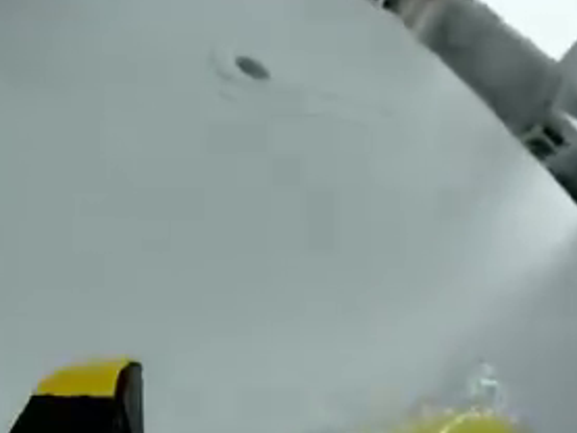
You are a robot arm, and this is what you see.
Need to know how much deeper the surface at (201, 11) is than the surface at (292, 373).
by 26.2 cm
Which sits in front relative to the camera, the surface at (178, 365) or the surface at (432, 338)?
The surface at (178, 365), it seems.
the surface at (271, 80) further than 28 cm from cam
Yes.
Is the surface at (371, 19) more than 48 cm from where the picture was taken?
Yes.
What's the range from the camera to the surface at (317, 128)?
43.8 cm from the camera.
